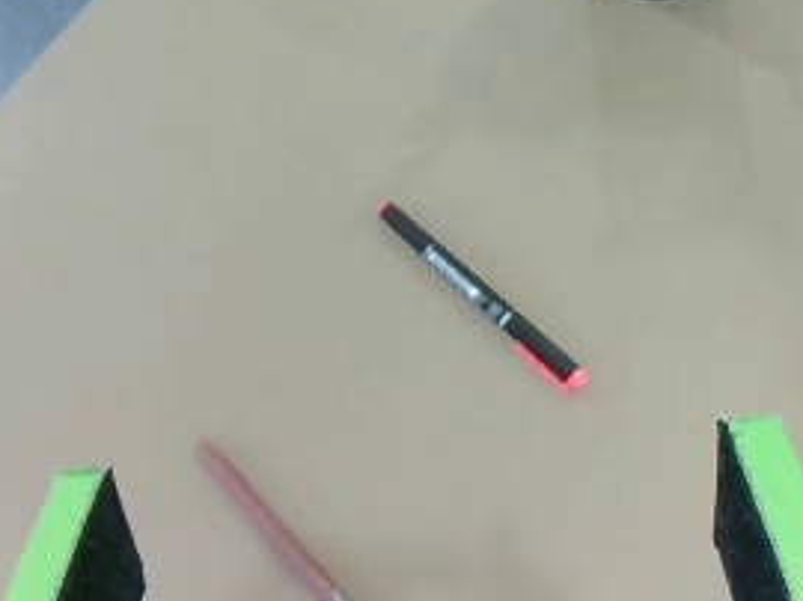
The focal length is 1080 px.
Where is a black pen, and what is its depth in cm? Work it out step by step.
Position in the image: (465, 281)
Edge pixels: (382, 211), (582, 388)
Size in the image = √((582 − 382)² + (388 − 211)²) = 267 px
Actual size ≈ 13.5 cm
Depth = focal length × actual size / size in the image = 1080 × 13.5 / 267 = 54.6 cm
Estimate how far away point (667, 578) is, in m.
0.480
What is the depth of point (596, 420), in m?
0.511
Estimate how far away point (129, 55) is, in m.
0.602
